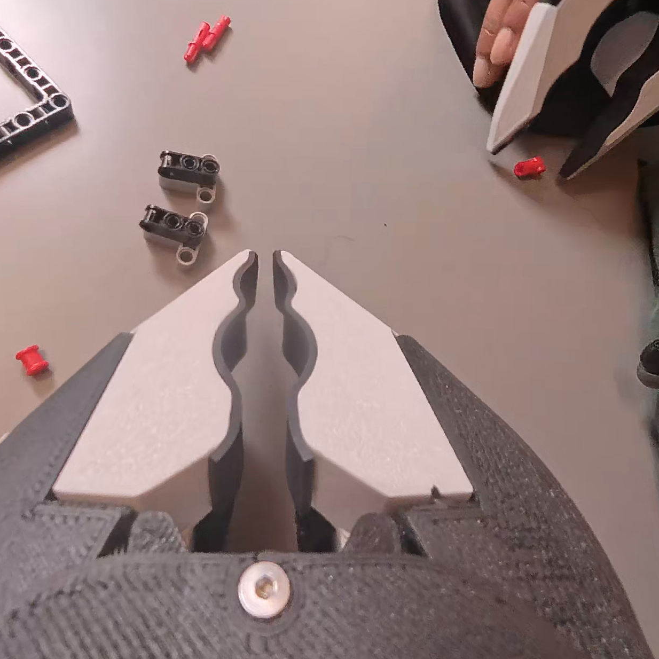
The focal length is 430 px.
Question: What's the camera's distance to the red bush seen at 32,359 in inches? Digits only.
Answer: 5.1

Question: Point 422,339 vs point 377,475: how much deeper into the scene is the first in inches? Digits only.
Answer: 5.0

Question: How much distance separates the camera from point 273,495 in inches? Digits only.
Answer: 6.2

